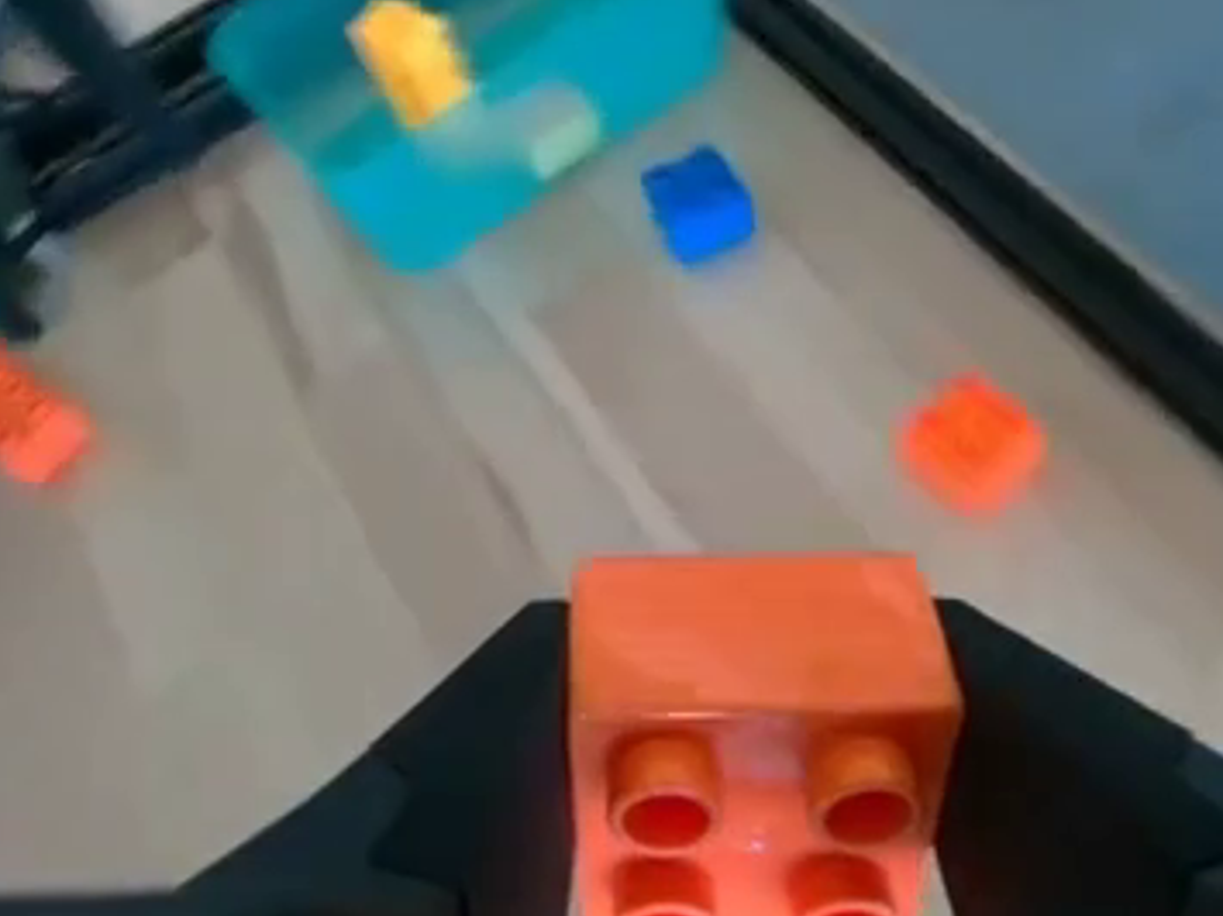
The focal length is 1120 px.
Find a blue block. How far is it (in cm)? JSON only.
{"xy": [697, 194], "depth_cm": 42.0}
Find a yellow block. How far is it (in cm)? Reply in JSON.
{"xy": [401, 39], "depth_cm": 43.3}
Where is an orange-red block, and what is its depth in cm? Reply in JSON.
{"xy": [766, 700], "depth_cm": 9.2}
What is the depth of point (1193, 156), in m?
1.43
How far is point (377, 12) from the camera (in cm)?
44.0
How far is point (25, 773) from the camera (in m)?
0.39
